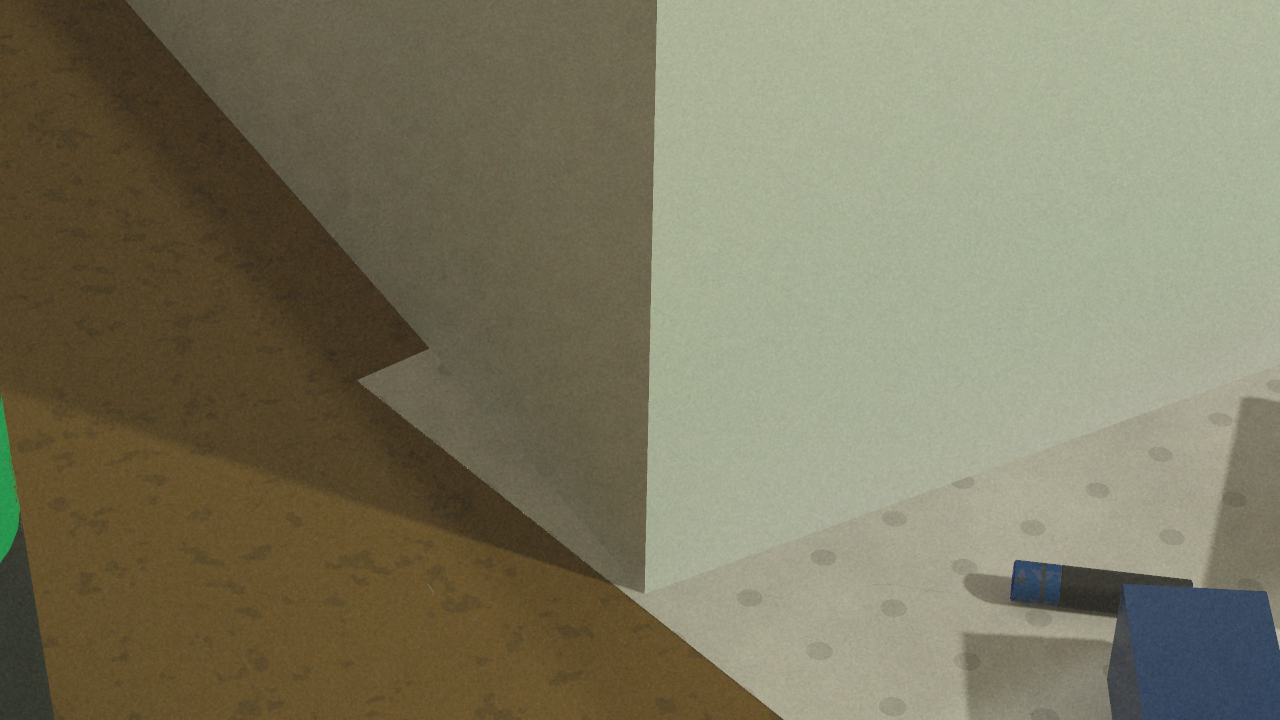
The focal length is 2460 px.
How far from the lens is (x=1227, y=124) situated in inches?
25.16

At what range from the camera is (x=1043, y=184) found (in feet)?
2.018

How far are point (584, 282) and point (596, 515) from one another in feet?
0.223

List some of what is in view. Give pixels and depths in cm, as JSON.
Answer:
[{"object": "battery", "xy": [1077, 585], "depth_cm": 60.9}]

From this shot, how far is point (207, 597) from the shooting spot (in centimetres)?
61.5

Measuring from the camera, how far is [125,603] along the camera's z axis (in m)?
0.612

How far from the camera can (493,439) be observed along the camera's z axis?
670mm

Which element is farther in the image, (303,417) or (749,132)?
(303,417)

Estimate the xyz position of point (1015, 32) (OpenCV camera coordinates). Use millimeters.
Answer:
(89, -78, 583)

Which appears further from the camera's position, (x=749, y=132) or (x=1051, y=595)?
(x=1051, y=595)

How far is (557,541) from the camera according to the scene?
63.5 centimetres

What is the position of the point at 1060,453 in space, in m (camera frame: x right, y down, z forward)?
(0.114, 0.025, 0.669)

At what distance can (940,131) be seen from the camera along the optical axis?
1.925 ft

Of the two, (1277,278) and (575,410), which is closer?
(575,410)

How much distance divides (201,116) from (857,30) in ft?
1.059

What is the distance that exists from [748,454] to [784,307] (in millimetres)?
42

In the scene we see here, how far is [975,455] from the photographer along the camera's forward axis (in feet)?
2.153

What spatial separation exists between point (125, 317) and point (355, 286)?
68 mm
